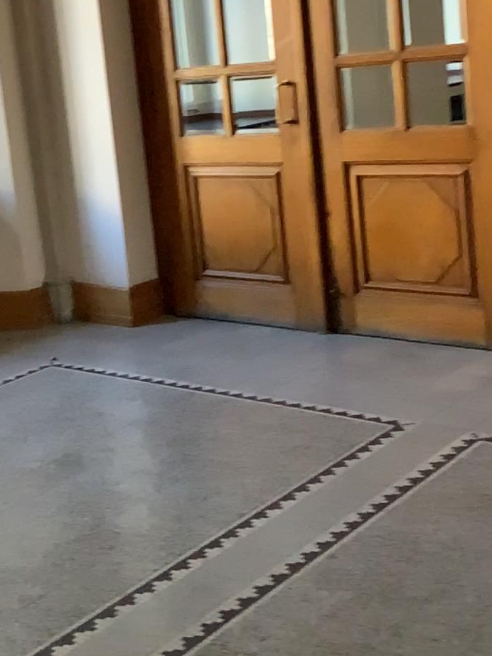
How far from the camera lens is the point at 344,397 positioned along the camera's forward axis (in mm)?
4934

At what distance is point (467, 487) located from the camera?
3943mm

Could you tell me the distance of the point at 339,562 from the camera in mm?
3510

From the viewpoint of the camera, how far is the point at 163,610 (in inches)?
130

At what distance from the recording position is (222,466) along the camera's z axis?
432cm

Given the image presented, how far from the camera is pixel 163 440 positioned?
4641mm

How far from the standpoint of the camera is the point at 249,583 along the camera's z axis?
3423 mm
